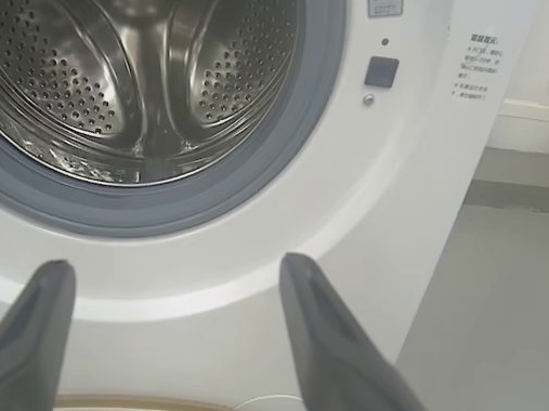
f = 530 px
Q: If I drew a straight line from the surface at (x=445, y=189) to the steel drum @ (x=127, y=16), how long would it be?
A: approx. 0.467 metres
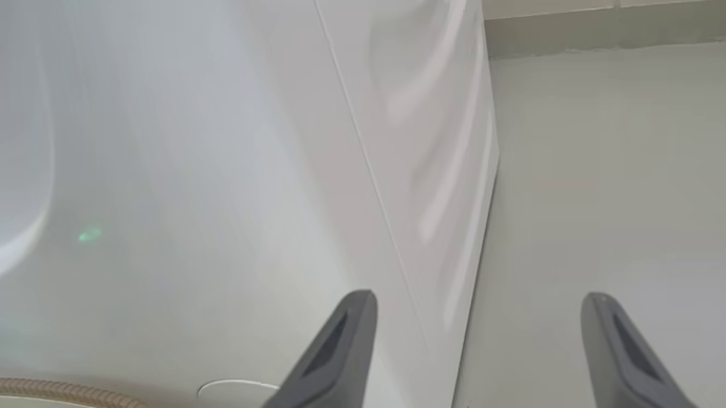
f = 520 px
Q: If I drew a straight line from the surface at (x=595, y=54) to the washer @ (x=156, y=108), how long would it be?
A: approx. 0.887 metres
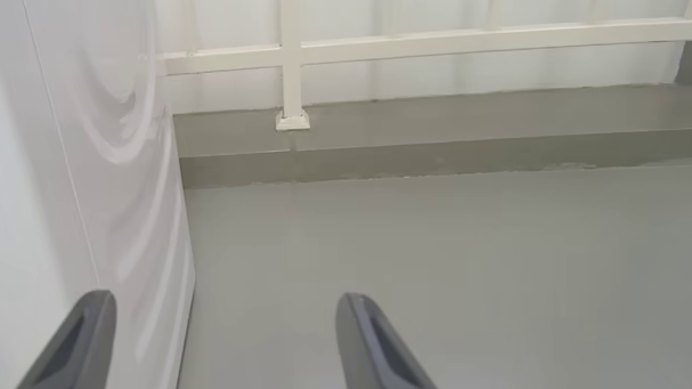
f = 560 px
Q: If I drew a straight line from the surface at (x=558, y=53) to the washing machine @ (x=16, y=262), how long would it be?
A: approx. 1.348 metres
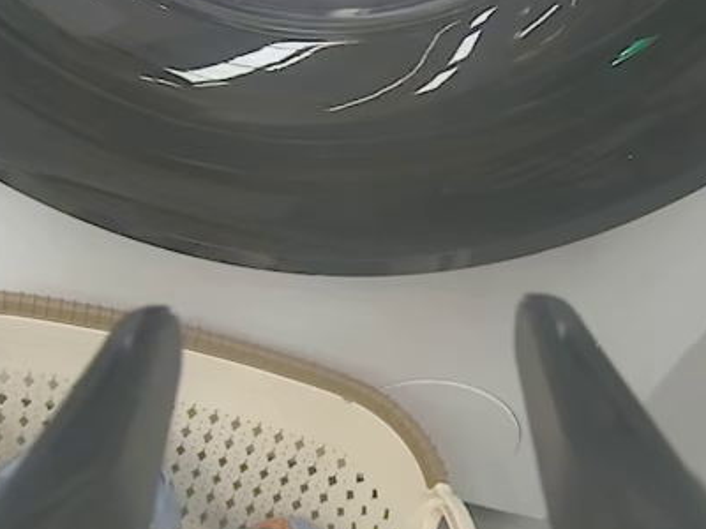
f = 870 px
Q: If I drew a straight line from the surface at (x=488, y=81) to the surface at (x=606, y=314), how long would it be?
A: approx. 0.175 metres
